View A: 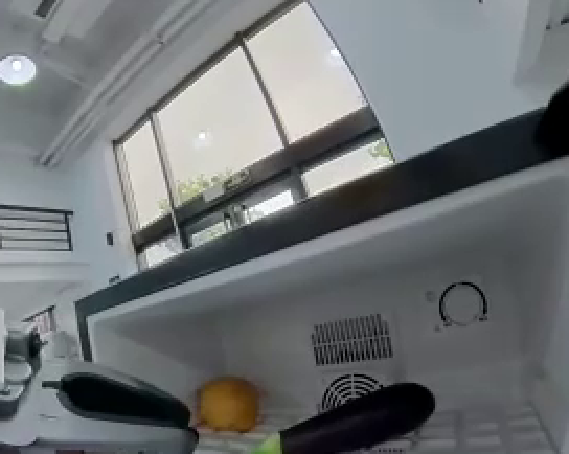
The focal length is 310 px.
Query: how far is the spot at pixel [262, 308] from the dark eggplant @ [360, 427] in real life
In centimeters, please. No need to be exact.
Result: About 21 centimetres, straight-line.
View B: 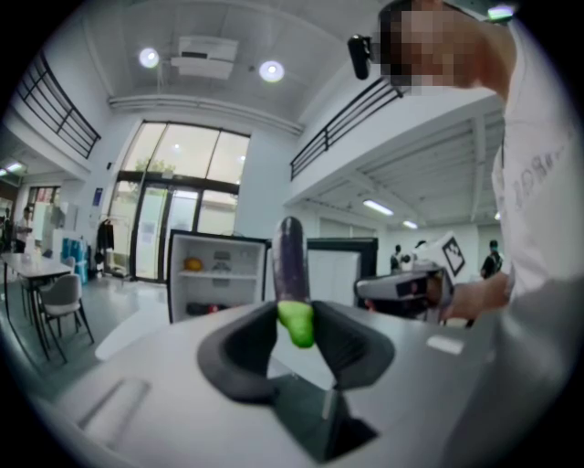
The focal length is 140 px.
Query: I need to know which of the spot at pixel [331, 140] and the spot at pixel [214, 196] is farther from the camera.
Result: The spot at pixel [214, 196] is the farther one.
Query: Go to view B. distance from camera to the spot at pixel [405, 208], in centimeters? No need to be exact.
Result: That's 316 centimetres.
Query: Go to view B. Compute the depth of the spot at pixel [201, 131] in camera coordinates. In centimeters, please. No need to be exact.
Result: About 291 centimetres from the camera.
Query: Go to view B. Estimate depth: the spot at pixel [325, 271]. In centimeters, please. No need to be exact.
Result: 36 centimetres from the camera.
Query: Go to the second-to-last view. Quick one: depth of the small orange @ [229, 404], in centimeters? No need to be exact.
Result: Depth: 30 centimetres.
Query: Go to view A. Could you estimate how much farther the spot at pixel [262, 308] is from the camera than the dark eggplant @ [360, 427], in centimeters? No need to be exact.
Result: Approximately 18 centimetres.
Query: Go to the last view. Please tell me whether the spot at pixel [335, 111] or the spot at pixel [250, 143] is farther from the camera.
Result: I'd go with the spot at pixel [250, 143].
